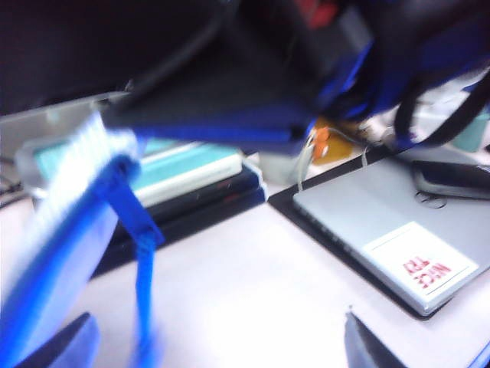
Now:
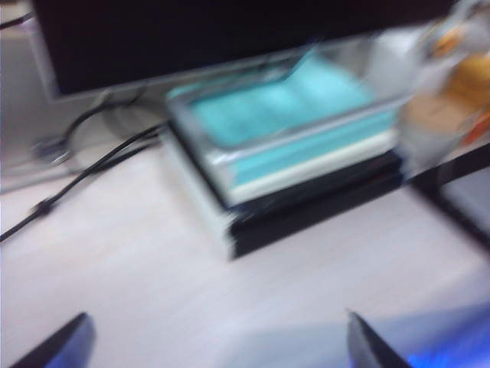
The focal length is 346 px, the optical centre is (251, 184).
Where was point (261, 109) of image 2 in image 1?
hidden
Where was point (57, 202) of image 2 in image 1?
out of view
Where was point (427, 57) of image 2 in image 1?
hidden
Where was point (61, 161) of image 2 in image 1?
out of view
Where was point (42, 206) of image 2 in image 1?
out of view
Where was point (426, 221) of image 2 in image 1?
[275, 233]
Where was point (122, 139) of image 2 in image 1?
out of view
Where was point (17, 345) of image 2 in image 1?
out of view
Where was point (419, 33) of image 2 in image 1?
hidden
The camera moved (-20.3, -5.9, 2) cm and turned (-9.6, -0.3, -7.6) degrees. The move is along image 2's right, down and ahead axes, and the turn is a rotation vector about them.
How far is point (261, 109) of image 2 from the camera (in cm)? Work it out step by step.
Same point in image 1: hidden, so can't triangulate
Depth by eye ≈ 45.1 cm
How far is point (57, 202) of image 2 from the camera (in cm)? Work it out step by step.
Same point in image 1: out of view, so can't triangulate
Depth by eye ≈ 43.7 cm
